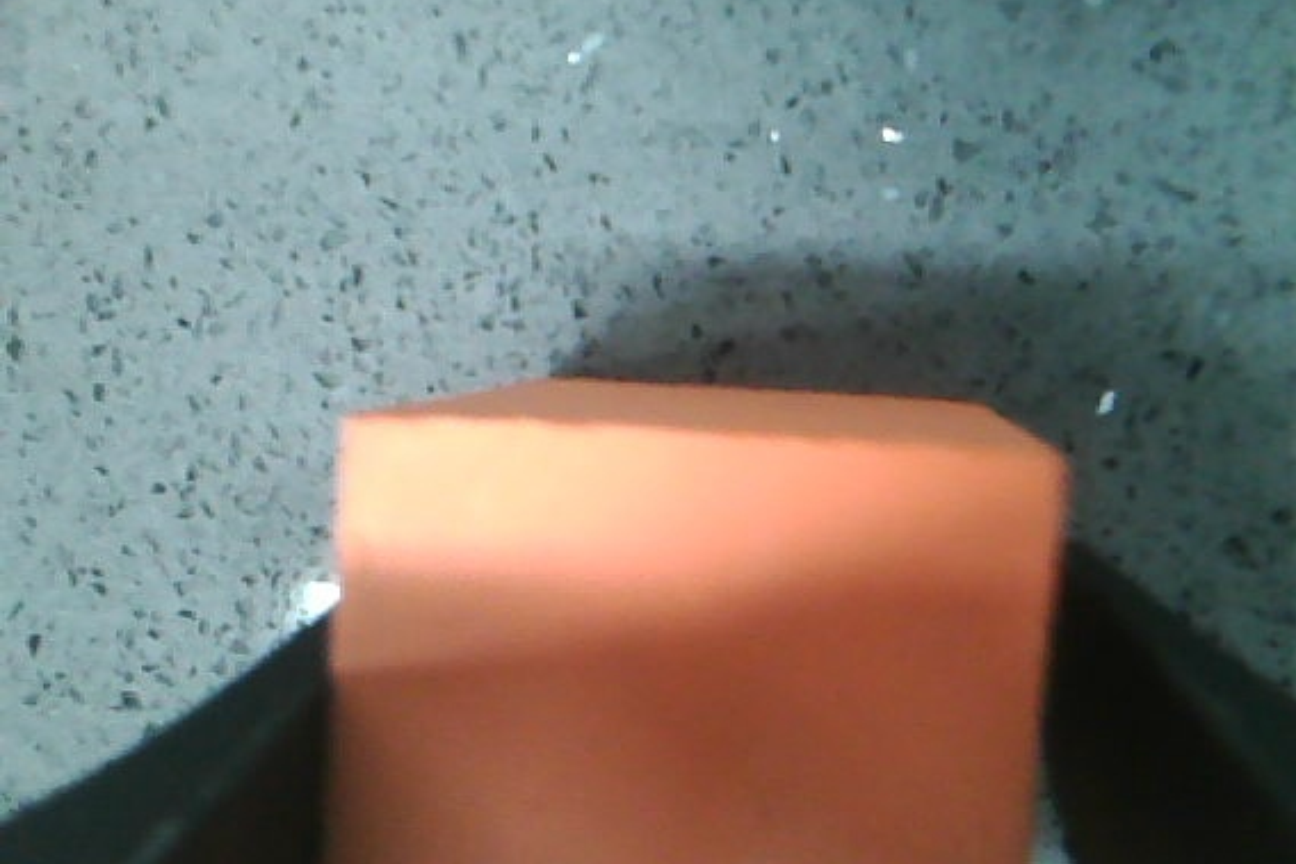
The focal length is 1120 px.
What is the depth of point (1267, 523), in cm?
14.4
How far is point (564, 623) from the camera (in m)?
0.090
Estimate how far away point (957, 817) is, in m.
0.088
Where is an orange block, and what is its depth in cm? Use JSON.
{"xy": [676, 641], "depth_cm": 8.9}
